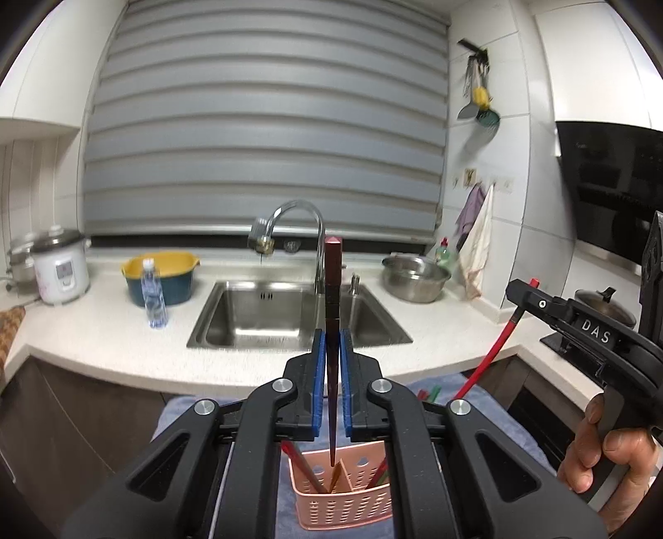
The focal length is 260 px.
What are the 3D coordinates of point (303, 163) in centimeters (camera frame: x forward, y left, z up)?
(91.8, 11.1, 40.6)

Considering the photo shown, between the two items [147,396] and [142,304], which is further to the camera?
[142,304]

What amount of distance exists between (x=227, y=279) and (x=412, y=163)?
0.908m

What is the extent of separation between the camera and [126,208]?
782mm

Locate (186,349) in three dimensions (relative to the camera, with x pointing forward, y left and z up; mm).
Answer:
(497, 333, -183)

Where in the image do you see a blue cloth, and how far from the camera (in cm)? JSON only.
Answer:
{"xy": [477, 394], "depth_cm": 49.0}

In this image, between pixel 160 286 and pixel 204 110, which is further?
pixel 204 110

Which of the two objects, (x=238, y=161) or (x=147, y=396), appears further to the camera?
(x=238, y=161)

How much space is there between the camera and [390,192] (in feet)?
3.392

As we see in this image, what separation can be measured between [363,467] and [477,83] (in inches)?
46.09

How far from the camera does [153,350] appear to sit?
0.460 m

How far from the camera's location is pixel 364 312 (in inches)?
35.21

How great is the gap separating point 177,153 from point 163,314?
0.625 meters

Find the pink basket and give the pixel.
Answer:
(344, 498)

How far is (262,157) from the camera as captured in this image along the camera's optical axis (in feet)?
2.864

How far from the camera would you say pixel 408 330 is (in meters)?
0.706

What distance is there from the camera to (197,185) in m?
0.843

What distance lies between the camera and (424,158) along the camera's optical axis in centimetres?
101.9

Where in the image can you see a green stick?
[434, 394]

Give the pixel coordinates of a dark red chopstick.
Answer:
(332, 298)

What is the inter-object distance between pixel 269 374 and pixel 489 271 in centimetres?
80.6
